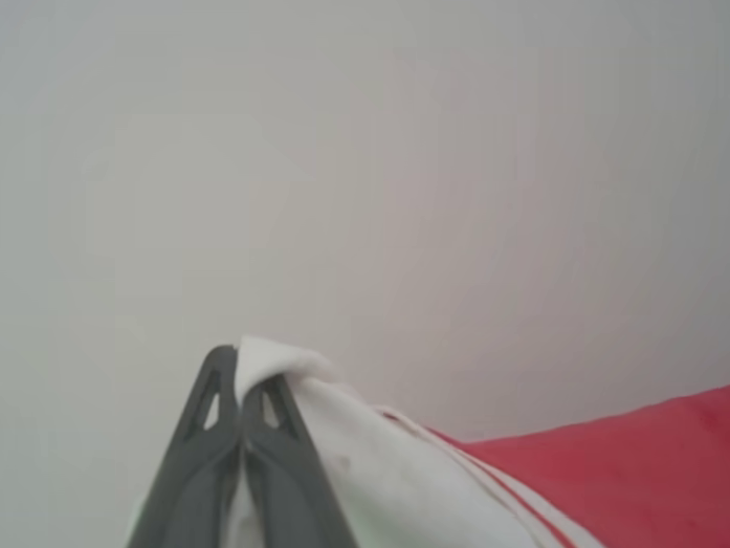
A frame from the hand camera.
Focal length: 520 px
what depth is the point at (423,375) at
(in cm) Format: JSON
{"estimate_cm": 36.1}

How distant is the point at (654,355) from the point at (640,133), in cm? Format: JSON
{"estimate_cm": 15.9}

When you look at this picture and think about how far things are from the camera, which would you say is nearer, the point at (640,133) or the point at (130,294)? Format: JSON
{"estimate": "point at (130,294)"}

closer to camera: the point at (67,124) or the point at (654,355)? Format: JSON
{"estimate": "point at (67,124)"}

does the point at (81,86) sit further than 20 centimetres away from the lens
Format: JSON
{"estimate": true}

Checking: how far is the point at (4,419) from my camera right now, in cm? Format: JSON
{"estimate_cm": 28.0}

